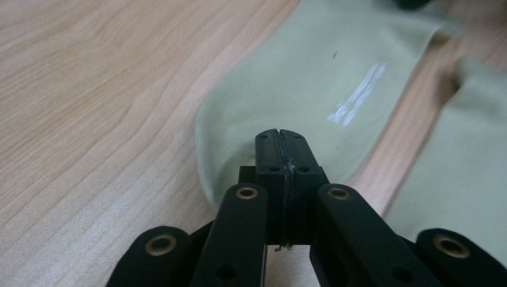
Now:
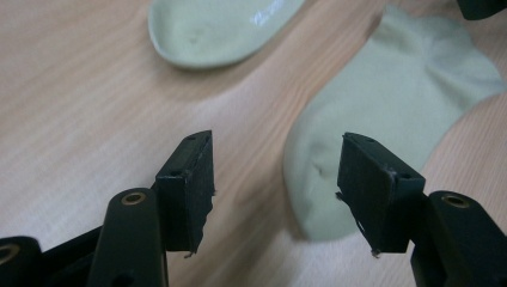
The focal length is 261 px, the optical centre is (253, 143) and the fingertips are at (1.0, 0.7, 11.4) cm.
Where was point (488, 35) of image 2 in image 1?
out of view
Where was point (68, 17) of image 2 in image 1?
[41, 124]
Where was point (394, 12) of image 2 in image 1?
[478, 71]
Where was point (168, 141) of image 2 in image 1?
out of view
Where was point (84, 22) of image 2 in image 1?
[61, 129]
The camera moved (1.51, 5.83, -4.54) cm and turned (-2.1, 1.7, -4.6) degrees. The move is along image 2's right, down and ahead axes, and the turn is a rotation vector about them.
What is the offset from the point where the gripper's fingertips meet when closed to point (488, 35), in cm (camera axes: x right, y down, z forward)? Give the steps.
Match in image 1: out of view, so can't triangulate
Estimated depth: about 20.4 cm
Right of the camera: about 18.5 cm
Down from the camera: about -8.6 cm
From the fingertips = (right, down, depth) - fingertips = (18.5, -8.6, 20.4) - (1.0, 0.7, 11.4) = (17.5, -9.3, 9.0) cm
Would the fingertips close on that exact spot? no
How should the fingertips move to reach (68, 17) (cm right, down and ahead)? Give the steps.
Match in image 1: (41, 124)
Lens distortion: small
Without the rotation = (41, 124) rotated by (2.1, -1.7, 4.6) degrees = (29, 96)
Parallax in y = 96 - 17 = 79 px
Pixels from centre = 96 - 143 = -47 px
Depth = (focal length * move down - pixels from centre * move ahead) / parallax = (261 * 5.83 - (-47) * (-4.54)) / 79 = (1521.63 - 213.38) / 79 = 1308.25 / 79 = 16.6 cm
Right of the camera: about -11.9 cm
Down from the camera: about -8.2 cm
From the fingertips = (right, down, depth) - fingertips = (-11.9, -8.2, 16.6) - (1.0, 0.7, 11.4) = (-12.9, -8.9, 5.2) cm
Would the fingertips close on that exact spot? no
